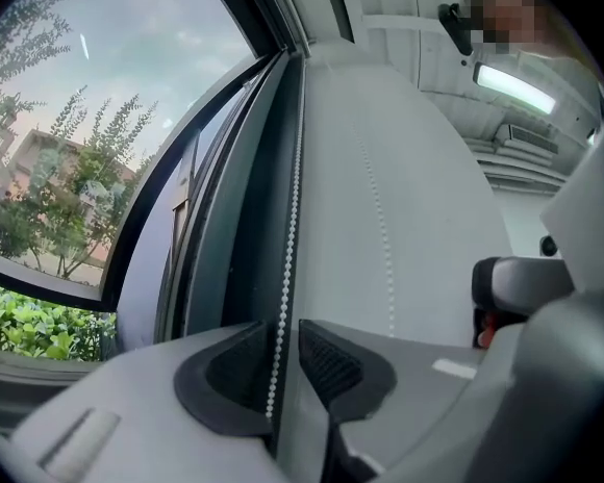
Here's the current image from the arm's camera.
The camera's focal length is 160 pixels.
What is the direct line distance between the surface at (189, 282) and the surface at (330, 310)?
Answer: Around 0.123 m
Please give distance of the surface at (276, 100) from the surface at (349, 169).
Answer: Around 0.170 m
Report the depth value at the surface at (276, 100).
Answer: Around 0.207 m
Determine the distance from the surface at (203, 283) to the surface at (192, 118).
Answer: Around 0.292 m
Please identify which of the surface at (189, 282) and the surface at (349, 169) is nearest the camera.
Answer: The surface at (189, 282)
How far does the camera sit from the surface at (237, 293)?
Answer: Around 0.125 m
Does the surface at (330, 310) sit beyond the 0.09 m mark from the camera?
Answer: Yes
